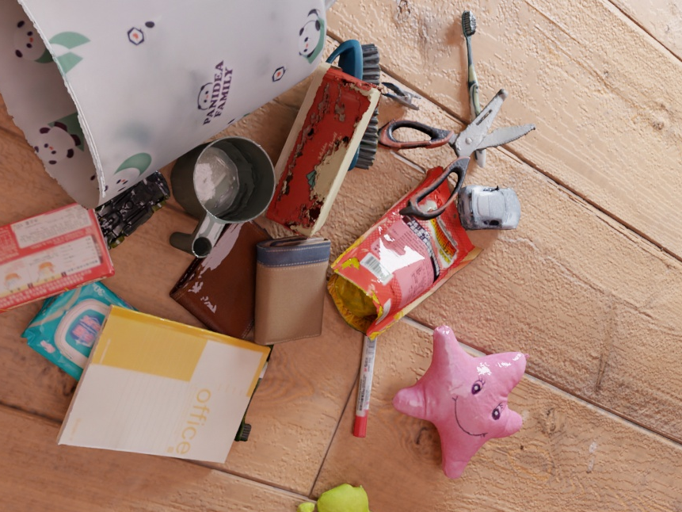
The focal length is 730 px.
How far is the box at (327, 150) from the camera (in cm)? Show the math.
Edges: (351, 75), (280, 237)
True span ~ 18.3 cm
Span in pixels = sqrt((351 - 280)**2 + (237 - 75)**2) = 177 px
Depth = focal length * true span / span in pixels = 730 * 18.3 / 177 = 75.5 cm
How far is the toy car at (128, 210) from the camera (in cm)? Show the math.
Edges: (100, 230), (169, 188)
True span ~ 8.2 cm
Span in pixels = sqrt((169 - 100)**2 + (230 - 188)**2) = 81 px
Depth = focal length * true span / span in pixels = 730 * 8.2 / 81 = 73.9 cm
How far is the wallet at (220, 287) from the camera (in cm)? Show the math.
Edges: (269, 235), (201, 323)
True span ~ 12.2 cm
Span in pixels = sqrt((269 - 201)**2 + (323 - 235)**2) = 111 px
Depth = focal length * true span / span in pixels = 730 * 12.2 / 111 = 80.2 cm
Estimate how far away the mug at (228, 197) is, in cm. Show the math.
Edges: (205, 143), (205, 257)
True span ~ 11.5 cm
Span in pixels = 257 - 143 = 114 px
Depth = focal length * true span / span in pixels = 730 * 11.5 / 114 = 73.6 cm
